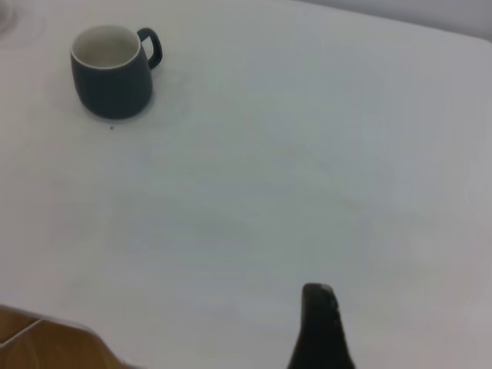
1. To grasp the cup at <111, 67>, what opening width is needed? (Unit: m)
0.091
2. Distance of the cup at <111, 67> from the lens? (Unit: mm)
531
